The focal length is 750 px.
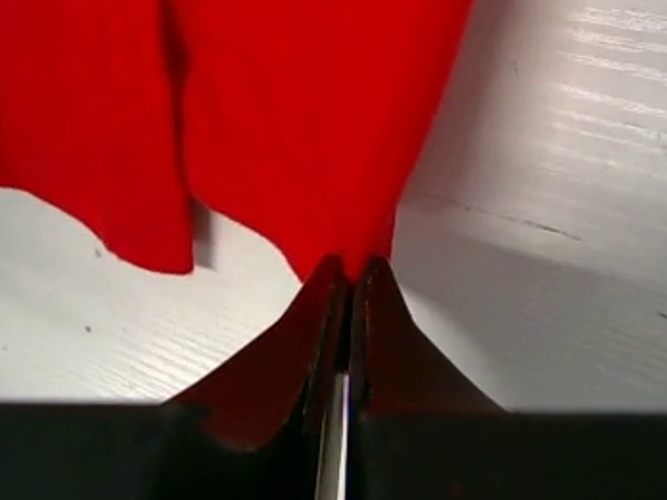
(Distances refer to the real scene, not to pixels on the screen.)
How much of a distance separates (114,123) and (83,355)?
104mm

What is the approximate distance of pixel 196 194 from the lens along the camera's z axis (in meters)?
0.200

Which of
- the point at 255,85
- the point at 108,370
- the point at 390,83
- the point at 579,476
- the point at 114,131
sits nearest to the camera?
the point at 579,476

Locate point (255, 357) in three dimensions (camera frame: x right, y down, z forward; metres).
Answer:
(-0.009, 0.013, 0.094)

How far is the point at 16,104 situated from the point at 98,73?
1.50 inches

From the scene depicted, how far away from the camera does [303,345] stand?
3.80 inches

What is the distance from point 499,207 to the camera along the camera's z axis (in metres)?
0.157

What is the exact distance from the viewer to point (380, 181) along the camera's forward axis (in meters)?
0.156

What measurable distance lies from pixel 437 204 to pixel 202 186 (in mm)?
65

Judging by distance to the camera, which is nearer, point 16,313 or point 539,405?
point 539,405

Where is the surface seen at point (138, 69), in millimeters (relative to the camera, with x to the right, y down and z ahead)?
(-49, -46, 192)

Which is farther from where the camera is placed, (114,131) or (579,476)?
(114,131)

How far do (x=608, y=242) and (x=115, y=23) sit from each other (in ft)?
0.431

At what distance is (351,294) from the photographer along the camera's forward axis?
12.4 cm

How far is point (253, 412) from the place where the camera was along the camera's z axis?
75mm

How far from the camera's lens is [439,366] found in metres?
0.090

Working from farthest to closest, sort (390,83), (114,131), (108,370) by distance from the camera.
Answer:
(108,370) > (114,131) > (390,83)

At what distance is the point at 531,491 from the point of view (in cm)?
3.2

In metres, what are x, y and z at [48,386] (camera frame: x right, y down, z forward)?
(-0.108, 0.051, 0.298)

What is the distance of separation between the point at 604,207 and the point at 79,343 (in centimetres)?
19.6

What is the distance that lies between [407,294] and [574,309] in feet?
0.134

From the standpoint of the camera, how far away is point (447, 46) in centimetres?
13.9

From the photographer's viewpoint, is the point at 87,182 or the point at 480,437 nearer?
the point at 480,437
